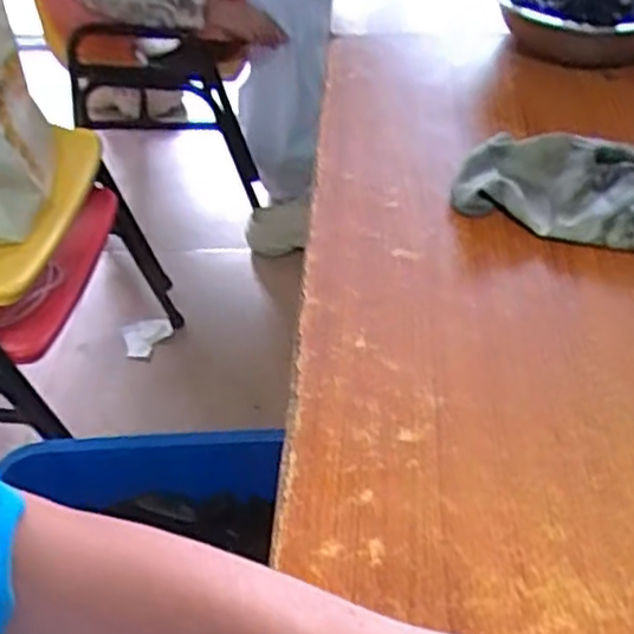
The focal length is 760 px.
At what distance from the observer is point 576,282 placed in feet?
1.70

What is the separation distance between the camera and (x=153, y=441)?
0.80 m

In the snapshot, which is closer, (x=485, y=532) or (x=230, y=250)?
(x=485, y=532)

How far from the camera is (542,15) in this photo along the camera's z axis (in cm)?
68.4

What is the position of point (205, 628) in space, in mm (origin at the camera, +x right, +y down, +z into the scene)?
(-41, 116, 284)

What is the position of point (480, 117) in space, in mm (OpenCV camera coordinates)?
(149, -181, 680)

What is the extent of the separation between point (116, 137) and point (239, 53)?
296mm

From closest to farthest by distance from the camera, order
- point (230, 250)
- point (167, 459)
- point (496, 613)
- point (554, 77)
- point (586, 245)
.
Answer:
point (496, 613), point (586, 245), point (554, 77), point (167, 459), point (230, 250)

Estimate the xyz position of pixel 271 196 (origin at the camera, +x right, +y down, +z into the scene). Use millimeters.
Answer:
(-90, -240, 1522)

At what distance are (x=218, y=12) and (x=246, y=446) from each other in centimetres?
80.6

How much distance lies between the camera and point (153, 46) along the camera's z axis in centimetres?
135.8

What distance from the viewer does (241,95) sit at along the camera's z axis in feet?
4.88

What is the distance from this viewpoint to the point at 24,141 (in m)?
0.88

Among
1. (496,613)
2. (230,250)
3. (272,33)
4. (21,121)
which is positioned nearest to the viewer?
(496,613)

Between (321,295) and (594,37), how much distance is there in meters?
0.39

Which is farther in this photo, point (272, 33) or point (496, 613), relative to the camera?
point (272, 33)

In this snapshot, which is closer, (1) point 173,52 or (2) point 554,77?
(2) point 554,77

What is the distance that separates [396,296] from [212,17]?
0.93m

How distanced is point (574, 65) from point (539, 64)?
1.24 inches

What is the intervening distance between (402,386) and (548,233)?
0.18 meters

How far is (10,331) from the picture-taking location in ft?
3.03

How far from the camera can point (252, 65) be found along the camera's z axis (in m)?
1.40

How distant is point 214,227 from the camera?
62.33 inches
